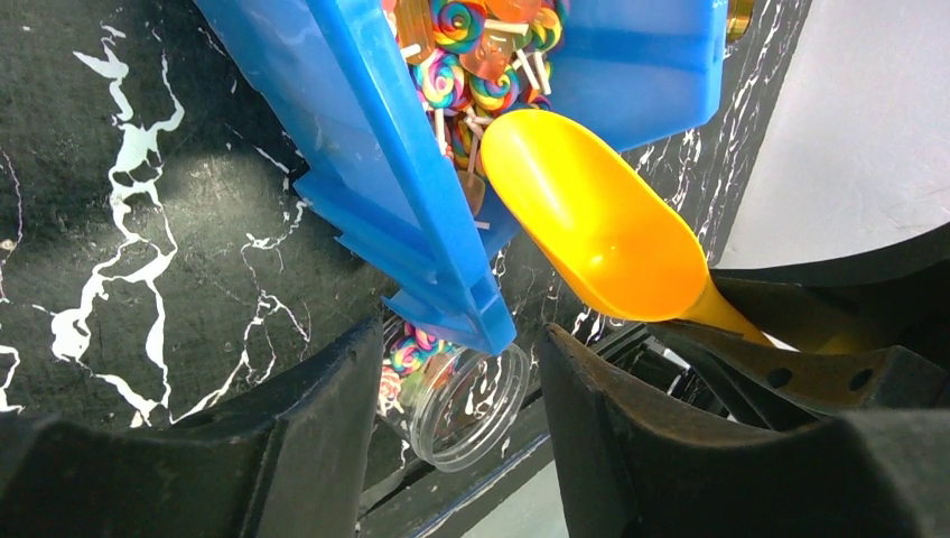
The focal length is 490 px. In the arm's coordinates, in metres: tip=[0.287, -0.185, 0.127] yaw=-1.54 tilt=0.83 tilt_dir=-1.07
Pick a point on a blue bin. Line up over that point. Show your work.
Blue bin: at (403, 241)
Spot straight below the gripper: (417, 305)
Error right in the image ≈ 0.001 m
Error up in the image ≈ 0.021 m
Image right, in the arm's axes = (cos(yaw), sin(yaw)) = (cos(-1.54), sin(-1.54)) = (0.031, -1.000)
Image up, in the arm's axes = (-sin(yaw), cos(yaw)) = (1.000, 0.031)
Move = error right × image right + error up × image up = 0.001 × (0.031, -1.000) + 0.021 × (1.000, 0.031) = (0.021, 0.000) m
Target = tip + move = (0.287, -0.185) + (0.021, 0.000) = (0.308, -0.185) m
Distance to move = √(0.021² + 0.000²) = 0.021 m
Lined up before moving (within 0.02 m)? 0.021 ≥ 0.02, so no
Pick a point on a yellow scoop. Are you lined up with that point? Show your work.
Yellow scoop: at (618, 243)
Spot straight below the gripper: (417, 305)
Error right in the image ≈ 0.122 m
Error up in the image ≈ -0.018 m (measured in the arm's xy plane; from this camera angle, the point appears above the landing spot)
Image right, in the arm's axes = (cos(yaw), sin(yaw)) = (cos(-1.54), sin(-1.54)) = (0.031, -1.000)
Image up, in the arm's axes = (-sin(yaw), cos(yaw)) = (1.000, 0.031)
Move = error right × image right + error up × image up = 0.122 × (0.031, -1.000) + (-0.018) × (1.000, 0.031) = (-0.014, -0.123) m
Target = tip + move = (0.287, -0.185) + (-0.014, -0.123) = (0.273, -0.308) m
Distance to move = √((-0.014)² + (-0.123)²) = 0.124 m
Lined up (within 0.02 m)? 0.124 ≥ 0.02, so no
